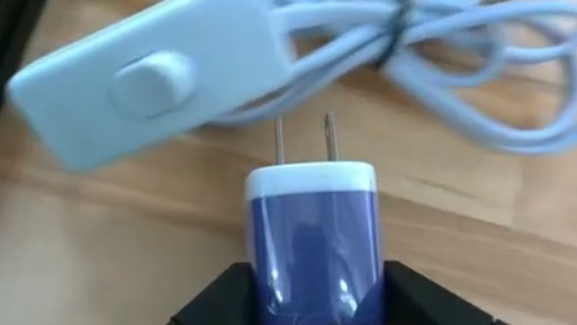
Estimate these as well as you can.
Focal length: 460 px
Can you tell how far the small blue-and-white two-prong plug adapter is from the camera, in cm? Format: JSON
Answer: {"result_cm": 9.3}
